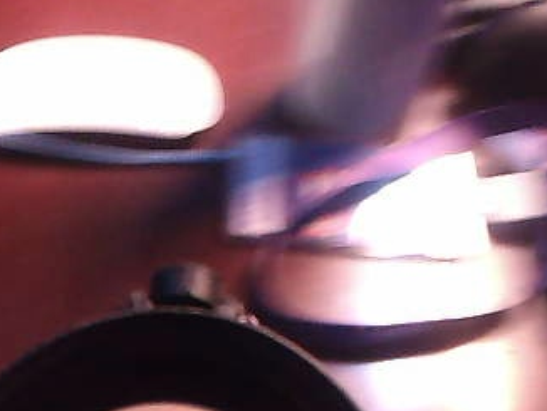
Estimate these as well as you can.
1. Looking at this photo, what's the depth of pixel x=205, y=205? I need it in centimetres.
33.4 centimetres
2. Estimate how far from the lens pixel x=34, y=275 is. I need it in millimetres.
298 millimetres
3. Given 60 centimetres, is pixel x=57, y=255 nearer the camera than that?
yes
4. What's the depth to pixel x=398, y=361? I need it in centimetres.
29.6 centimetres
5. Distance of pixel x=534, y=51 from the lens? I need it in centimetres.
39.2 centimetres
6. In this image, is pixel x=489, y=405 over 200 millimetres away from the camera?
yes
